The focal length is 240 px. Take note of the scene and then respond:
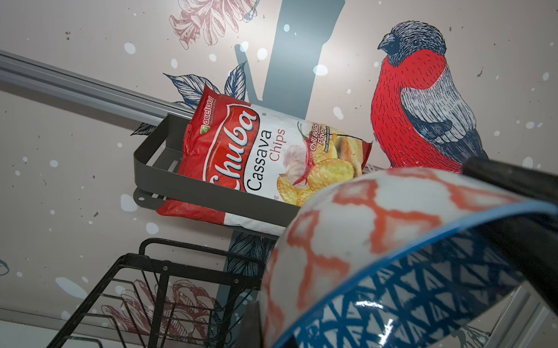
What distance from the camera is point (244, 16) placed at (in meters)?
0.385

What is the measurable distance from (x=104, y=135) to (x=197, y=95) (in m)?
0.173

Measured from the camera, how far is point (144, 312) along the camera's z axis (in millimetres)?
467

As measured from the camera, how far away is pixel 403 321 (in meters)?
0.132

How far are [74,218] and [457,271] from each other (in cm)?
55.1

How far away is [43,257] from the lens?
41.8 centimetres

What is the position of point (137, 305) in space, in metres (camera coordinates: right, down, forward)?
(-0.292, 0.254, 0.465)

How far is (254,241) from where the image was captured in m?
0.477

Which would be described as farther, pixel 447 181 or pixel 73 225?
pixel 73 225

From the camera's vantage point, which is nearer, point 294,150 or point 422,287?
point 422,287

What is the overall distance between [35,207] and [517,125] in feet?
2.955

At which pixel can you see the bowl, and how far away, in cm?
[383, 265], 5.6 cm

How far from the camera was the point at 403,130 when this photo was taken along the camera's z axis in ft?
1.510

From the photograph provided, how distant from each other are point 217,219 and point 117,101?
227 millimetres

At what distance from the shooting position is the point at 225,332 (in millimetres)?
340

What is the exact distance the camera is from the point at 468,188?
0.068m

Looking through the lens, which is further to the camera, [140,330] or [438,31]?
[140,330]

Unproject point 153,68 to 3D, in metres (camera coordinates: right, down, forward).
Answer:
(-0.207, -0.162, 0.380)
